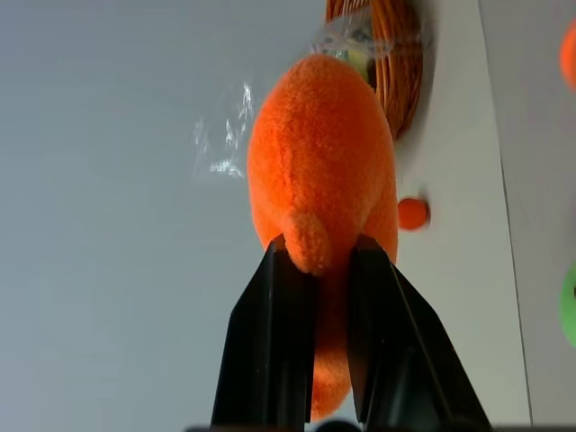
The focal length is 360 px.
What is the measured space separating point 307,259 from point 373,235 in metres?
0.031

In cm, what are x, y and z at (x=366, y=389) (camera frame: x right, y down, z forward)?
(1.5, 3.3, 6.8)

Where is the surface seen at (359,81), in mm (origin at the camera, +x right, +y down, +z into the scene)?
(19, -37, 94)

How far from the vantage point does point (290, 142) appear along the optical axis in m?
0.081

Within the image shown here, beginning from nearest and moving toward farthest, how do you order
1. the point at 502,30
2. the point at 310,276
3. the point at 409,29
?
the point at 310,276
the point at 502,30
the point at 409,29

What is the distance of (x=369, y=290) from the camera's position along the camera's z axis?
0.067 metres

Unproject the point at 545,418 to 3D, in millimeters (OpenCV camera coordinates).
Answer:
(173, 134, 235)

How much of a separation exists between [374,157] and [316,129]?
0.71 inches

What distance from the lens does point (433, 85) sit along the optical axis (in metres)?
0.341

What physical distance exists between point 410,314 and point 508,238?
9.32 inches

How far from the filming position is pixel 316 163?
78 millimetres

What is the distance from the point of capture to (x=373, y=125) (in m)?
0.092

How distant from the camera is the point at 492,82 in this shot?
0.259m

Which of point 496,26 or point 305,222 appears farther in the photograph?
point 496,26

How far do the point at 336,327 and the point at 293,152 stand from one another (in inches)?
1.59

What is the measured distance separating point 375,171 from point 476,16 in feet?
0.861

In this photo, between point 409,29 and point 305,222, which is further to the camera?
point 409,29

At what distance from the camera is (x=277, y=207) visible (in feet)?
0.267

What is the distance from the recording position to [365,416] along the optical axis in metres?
0.070

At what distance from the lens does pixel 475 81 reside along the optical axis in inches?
11.00

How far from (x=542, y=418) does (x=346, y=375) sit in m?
0.241

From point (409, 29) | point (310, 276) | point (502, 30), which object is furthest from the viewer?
point (409, 29)

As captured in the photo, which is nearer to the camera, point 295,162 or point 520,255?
point 295,162
